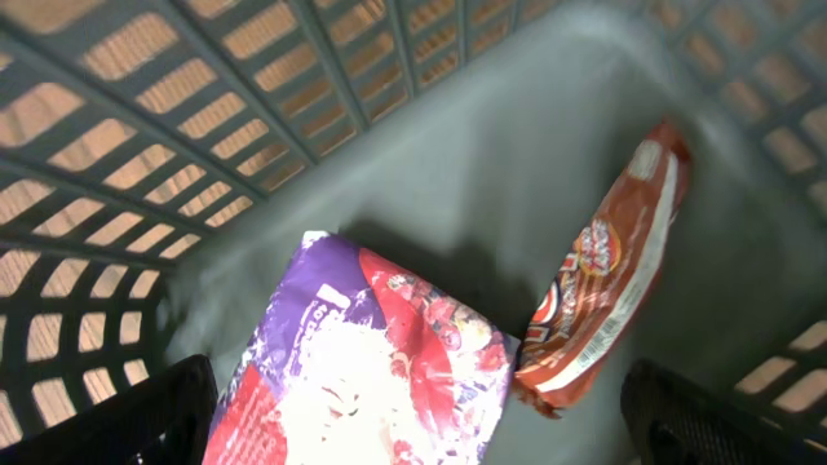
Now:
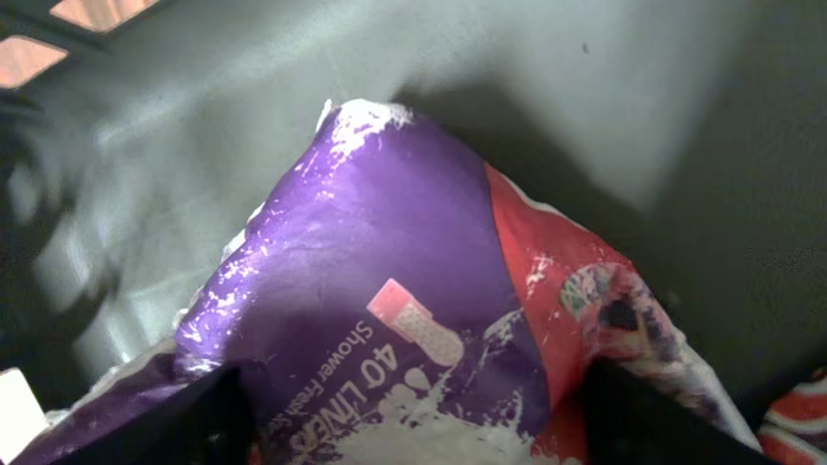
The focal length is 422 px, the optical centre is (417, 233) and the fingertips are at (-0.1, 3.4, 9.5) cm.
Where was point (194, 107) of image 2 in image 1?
[249, 255]
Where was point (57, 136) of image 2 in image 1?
[181, 281]
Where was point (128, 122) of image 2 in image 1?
[217, 268]
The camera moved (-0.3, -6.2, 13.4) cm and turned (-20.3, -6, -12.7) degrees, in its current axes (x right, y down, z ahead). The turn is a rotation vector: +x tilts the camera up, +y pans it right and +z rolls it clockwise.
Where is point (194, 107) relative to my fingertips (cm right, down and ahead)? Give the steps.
In image 1: (249, 255)
Lens distortion: small
Corrected for the turn = (249, 255) rotated by (20.3, 6, 12.7) degrees = (306, 70)
Parallax in x = 306 - 194 = 112 px
Pixels from centre = 306 - 417 = -111 px
Depth = (focal length · move right - pixels from centre · move ahead) / parallax = (422 · (-0.3) - (-111) · 13.4) / 112 = (-126.6 - (-1487.4)) / 112 = 1360.8 / 112 = 12.2 cm
Right of the camera = (x - centre x) · depth / focal length = (194 - 417) · 12.2 / 422 = -6.4 cm
Down from the camera = (y - centre y) · depth / focal length = (107 - 233) · 12.2 / 422 = -3.6 cm
From the fingertips = (right, down, depth) - fingertips = (-6.4, -3.6, 12.2) - (-0.1, 3.4, 9.5) = (-6.3, -7.0, 2.7) cm
Would closing now pinch that exact spot? no
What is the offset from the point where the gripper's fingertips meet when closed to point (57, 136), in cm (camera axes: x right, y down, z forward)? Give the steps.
In image 1: (181, 281)
Lens distortion: small
Corrected for the turn = (181, 281) rotated by (20.3, 6, 12.7) degrees = (239, 83)
Parallax in x = 239 - 57 = 182 px
Pixels from centre = 239 - 417 = -178 px
Depth = (focal length · move right - pixels from centre · move ahead) / parallax = (422 · (-0.3) - (-178) · 13.4) / 182 = (-126.6 - (-2385.2)) / 182 = 2258.6 / 182 = 12.4 cm
Right of the camera = (x - centre x) · depth / focal length = (57 - 417) · 12.4 / 422 = -10.6 cm
Down from the camera = (y - centre y) · depth / focal length = (136 - 233) · 12.4 / 422 = -2.9 cm
From the fingertips = (right, down, depth) - fingertips = (-10.6, -2.9, 12.4) - (-0.1, 3.4, 9.5) = (-10.5, -6.3, 2.9) cm
Would closing now pinch that exact spot? no
